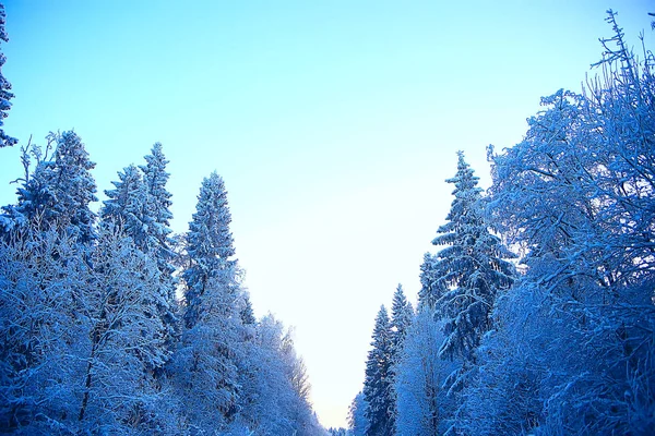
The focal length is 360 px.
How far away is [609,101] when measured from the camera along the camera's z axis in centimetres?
764

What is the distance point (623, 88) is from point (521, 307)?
4.92 meters

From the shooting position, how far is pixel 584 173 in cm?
787

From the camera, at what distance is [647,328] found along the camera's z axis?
562 centimetres

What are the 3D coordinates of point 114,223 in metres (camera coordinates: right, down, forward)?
(-10.16, 0.29, 17.14)

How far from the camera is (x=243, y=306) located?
25531mm

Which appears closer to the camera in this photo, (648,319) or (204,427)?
(648,319)

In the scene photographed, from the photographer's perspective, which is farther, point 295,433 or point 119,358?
point 295,433

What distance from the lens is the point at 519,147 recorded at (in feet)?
31.8

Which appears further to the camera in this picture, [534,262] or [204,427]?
[204,427]

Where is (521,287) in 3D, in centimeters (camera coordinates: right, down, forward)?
(442, 158, 821)

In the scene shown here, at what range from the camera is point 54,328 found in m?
12.5

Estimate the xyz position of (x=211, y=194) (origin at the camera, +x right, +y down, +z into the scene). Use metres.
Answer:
(-8.74, -1.76, 27.06)

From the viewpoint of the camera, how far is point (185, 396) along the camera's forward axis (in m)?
20.9

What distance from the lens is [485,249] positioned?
19.2 metres

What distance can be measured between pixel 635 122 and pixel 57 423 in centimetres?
1660

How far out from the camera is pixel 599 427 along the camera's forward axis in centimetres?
595

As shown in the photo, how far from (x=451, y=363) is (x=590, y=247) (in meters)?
19.4

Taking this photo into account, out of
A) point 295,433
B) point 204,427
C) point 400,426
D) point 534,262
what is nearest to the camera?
point 534,262

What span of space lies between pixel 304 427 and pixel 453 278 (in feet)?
115

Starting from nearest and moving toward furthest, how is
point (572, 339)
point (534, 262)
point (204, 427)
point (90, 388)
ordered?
point (572, 339) → point (534, 262) → point (90, 388) → point (204, 427)

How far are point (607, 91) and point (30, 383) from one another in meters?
17.7

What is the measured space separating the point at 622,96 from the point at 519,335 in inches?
225
